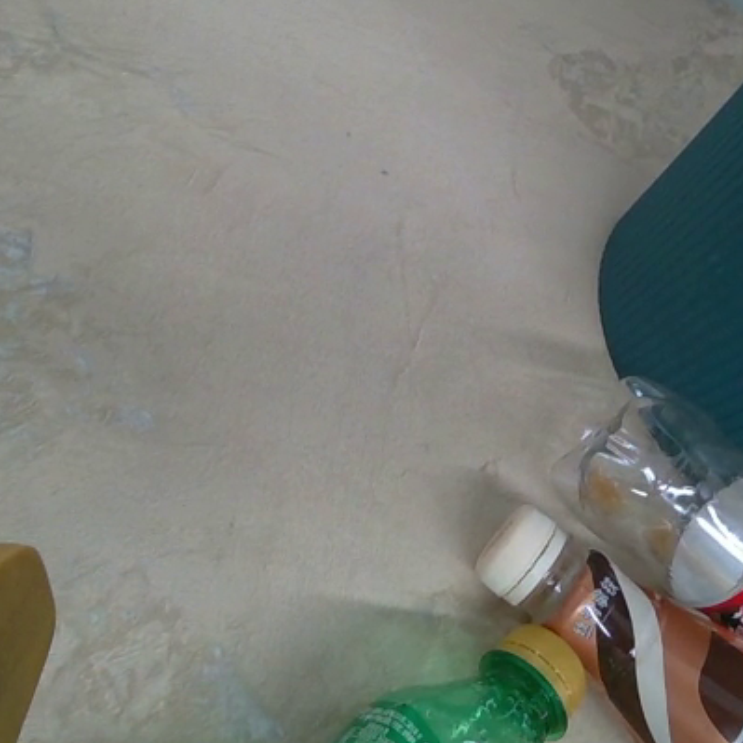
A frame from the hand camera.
For someone standing across from the camera and looking straight back at it, is the brown coffee bottle at column 686, row 663 to the left or right of the green bottle at column 462, row 719?
Left
After a horizontal flip of the image, would the green bottle at column 462, row 719 sit on the right side of the brown coffee bottle at column 686, row 663?
Yes
